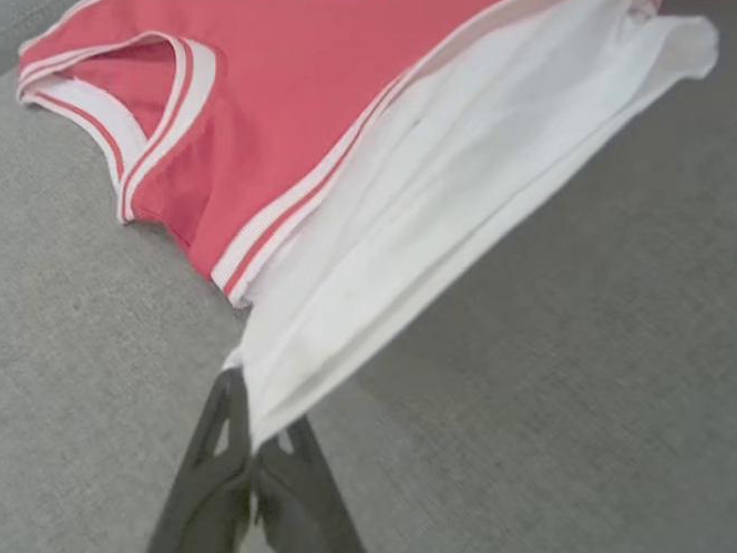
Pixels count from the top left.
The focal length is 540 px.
What depth does the camera see the point at (x=691, y=419) at?
(A) 0.174 m
(B) 0.117 m
Answer: A
So how far away from us is the point at (x=265, y=475) in this picture?
(A) 0.019 m
(B) 0.074 m
(C) 0.038 m
Answer: B
What is the distance between the point at (x=530, y=311) and the point at (x=691, y=419), measured point to point?
(A) 0.054 m
(B) 0.227 m
(C) 0.468 m
(D) 0.110 m
Answer: A
Estimate the camera's range to the point at (x=613, y=421).
(A) 0.425 m
(B) 0.172 m
(C) 0.271 m
Answer: B
